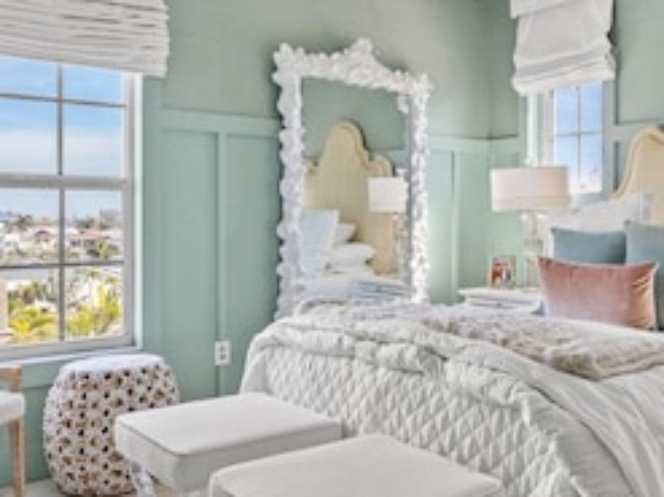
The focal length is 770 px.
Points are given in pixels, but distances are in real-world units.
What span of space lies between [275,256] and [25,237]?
1.11 metres

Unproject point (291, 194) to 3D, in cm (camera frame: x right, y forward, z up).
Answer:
(-17, 410, 28)

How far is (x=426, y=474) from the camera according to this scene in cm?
163

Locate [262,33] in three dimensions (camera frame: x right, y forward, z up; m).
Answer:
(-0.31, 4.10, 1.10)

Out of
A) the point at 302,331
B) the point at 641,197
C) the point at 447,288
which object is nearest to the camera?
the point at 302,331

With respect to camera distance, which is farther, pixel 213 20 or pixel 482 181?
pixel 482 181

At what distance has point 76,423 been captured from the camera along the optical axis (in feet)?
10.8

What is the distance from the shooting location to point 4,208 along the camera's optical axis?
11.8 feet

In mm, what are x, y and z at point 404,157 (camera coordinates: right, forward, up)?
(456, 4544, 537)

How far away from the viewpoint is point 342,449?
1843 millimetres

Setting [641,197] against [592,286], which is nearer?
[592,286]

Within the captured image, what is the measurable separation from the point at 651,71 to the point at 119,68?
2.60 m

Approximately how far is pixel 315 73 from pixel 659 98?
1824 millimetres

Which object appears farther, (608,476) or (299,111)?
(299,111)

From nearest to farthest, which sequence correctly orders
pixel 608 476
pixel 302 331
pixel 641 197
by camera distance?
1. pixel 608 476
2. pixel 302 331
3. pixel 641 197

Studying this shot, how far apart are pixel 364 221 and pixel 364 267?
0.25 meters

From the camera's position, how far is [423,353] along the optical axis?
2.08 metres

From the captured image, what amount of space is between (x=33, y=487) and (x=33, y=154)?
4.58 feet

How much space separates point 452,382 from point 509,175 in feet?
7.58

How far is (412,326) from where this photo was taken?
2276 millimetres

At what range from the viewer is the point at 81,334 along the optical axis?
12.4 feet

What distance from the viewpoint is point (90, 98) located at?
12.4 feet

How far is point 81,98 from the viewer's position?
376 cm
